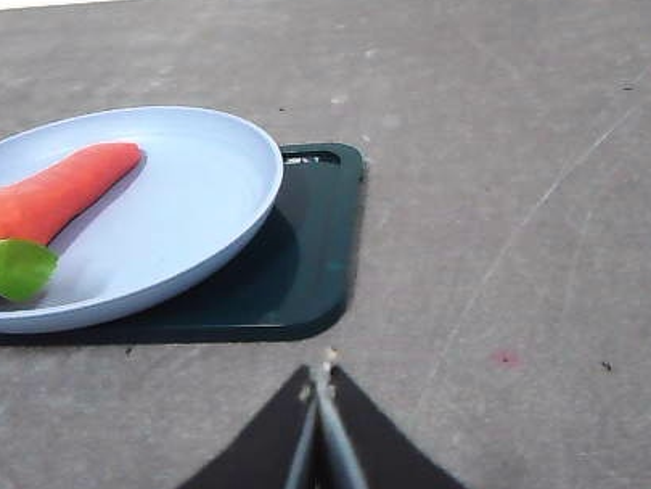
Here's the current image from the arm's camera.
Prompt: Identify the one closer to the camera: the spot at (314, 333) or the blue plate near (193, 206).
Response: the spot at (314, 333)

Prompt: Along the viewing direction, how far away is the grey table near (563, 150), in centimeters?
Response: 41.0 cm

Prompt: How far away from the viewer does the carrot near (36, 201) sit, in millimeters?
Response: 352 mm

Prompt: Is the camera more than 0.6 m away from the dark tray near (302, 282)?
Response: no

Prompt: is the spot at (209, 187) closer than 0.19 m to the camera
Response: no

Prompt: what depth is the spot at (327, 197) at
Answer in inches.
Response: 15.5 in

